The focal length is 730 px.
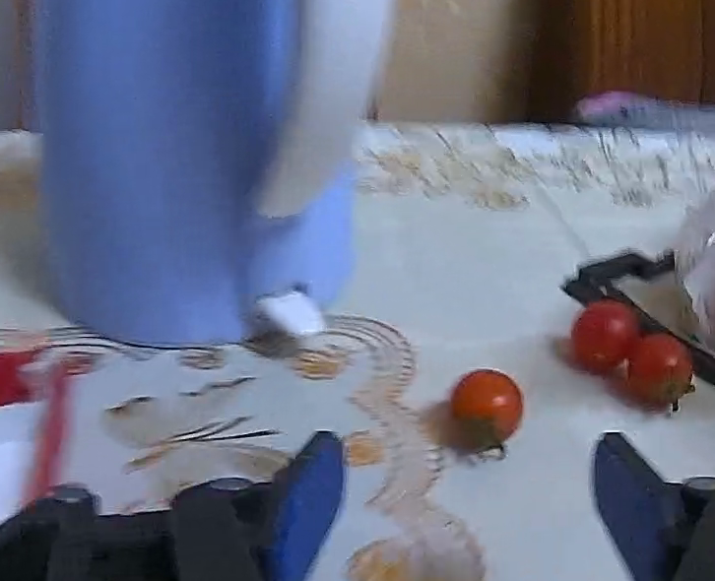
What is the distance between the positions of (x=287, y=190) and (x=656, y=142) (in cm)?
40.6

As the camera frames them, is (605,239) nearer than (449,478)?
No

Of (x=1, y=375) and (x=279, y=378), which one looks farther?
(x=279, y=378)

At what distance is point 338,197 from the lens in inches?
12.25

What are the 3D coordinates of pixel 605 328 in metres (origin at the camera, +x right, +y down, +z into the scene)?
(0.097, 0.015, 0.280)

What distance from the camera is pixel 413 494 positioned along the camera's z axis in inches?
9.04

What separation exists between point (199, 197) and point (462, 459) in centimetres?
13.5

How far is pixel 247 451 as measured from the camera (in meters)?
0.247

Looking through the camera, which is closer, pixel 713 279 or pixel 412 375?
pixel 713 279

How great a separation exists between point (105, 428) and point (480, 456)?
13.4 centimetres

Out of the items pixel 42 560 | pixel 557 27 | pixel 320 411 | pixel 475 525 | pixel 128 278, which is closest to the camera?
pixel 42 560

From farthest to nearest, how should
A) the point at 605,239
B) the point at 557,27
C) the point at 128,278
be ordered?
the point at 557,27
the point at 605,239
the point at 128,278

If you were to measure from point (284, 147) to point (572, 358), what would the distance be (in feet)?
0.485

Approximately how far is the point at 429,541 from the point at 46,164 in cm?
21.7

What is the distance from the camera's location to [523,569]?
0.661 ft

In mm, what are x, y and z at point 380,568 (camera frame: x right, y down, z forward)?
(5, 81, 203)

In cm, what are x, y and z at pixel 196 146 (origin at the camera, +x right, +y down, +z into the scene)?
(-6.0, -5.3, 26.5)

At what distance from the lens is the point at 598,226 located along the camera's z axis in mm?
407

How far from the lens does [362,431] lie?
0.848 feet

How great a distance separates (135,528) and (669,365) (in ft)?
0.740

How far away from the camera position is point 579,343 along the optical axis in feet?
0.938

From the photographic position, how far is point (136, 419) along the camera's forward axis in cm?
26.2

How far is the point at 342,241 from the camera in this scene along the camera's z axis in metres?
0.331
